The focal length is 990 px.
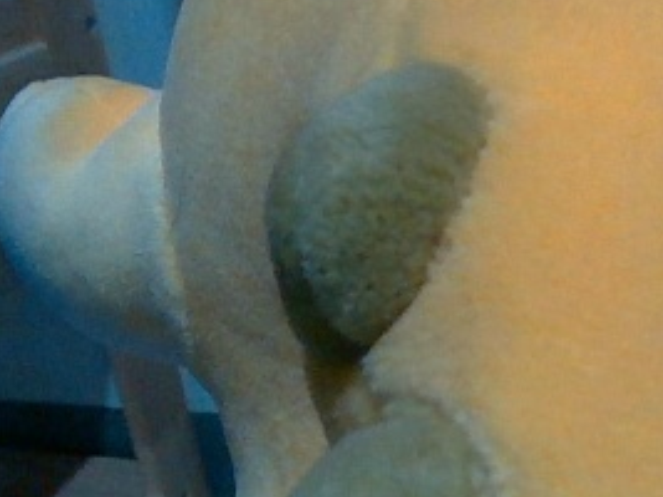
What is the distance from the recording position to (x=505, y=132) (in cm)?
6.6

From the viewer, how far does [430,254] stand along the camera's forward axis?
65 millimetres

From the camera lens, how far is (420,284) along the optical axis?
0.213 feet

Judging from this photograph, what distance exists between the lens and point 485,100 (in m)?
0.07

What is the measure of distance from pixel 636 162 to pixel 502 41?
0.01 metres

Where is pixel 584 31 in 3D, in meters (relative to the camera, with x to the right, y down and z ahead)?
(0.018, -0.016, 0.070)

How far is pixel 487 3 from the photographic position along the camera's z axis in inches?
2.88

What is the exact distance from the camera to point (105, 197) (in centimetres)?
13.2

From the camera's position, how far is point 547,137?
2.56 inches

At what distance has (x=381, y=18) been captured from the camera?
78 millimetres

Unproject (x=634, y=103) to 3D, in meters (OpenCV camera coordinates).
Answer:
(0.021, -0.010, 0.066)

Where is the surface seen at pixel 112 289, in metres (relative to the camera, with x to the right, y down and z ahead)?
(-0.026, 0.005, 0.130)

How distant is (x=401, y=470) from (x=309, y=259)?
1.4cm

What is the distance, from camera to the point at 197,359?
11.5 cm
